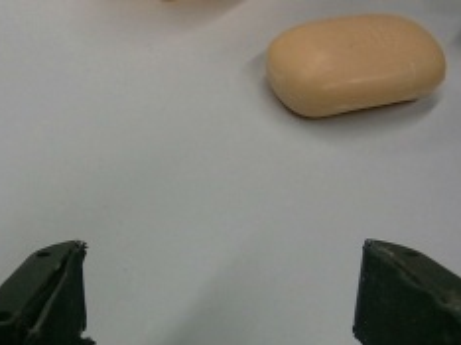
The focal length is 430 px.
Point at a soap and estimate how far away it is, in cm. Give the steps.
Position in the image: (355, 62)
Edge pixels: (266, 79), (440, 46)
Span in the image = sqrt((440 - 266)^2 + (79 - 46)^2) = 177 px
Physical span: about 9.5 cm
Depth = focal length * physical span / span in the image = 430 * 9.5 / 177 = 23.1 cm
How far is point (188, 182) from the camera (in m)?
0.19
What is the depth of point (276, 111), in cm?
22.5
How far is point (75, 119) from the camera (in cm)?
21.0
